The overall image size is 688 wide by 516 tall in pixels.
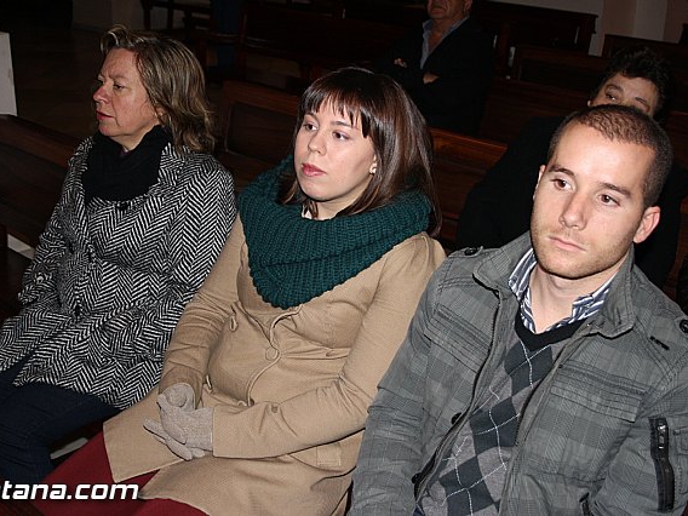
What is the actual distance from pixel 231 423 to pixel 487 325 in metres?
0.63

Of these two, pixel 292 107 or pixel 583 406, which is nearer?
pixel 583 406

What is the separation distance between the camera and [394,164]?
207 centimetres

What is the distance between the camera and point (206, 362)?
7.48 feet

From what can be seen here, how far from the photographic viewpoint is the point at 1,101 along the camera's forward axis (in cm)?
435

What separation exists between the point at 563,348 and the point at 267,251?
0.79 meters

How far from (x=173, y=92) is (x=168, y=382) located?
0.96 meters

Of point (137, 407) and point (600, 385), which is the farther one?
point (137, 407)

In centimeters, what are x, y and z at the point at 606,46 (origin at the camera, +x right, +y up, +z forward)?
(189, 152, 647)

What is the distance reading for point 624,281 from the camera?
1.65m

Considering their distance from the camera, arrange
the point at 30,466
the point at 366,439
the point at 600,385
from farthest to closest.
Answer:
the point at 30,466, the point at 366,439, the point at 600,385

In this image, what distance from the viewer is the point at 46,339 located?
8.63 ft

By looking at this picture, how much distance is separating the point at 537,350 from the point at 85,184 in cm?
159

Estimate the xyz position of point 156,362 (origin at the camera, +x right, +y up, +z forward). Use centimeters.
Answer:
(-54, -30, 258)

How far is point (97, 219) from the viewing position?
265 centimetres

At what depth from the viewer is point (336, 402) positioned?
201 centimetres

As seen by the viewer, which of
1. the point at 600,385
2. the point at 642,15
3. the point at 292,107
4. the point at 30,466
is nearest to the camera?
the point at 600,385

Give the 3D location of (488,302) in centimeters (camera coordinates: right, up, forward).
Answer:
(29, -9, 181)

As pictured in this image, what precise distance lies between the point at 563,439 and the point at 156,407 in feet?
3.42

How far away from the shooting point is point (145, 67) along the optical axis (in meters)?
2.67

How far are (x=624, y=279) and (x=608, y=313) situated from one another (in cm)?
7

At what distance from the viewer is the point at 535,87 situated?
4448 millimetres
